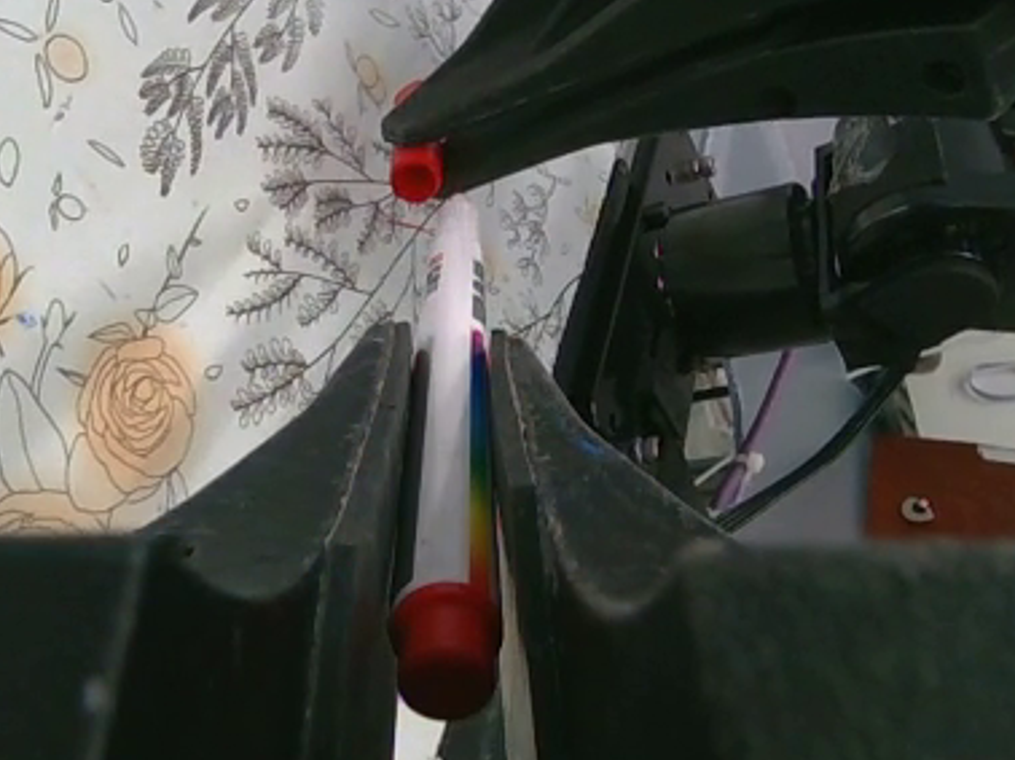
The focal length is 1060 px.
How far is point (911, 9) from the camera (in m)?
0.19
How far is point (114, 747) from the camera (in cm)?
3.2
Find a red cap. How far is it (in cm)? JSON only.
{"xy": [447, 632], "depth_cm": 8.9}
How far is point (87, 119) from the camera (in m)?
0.19
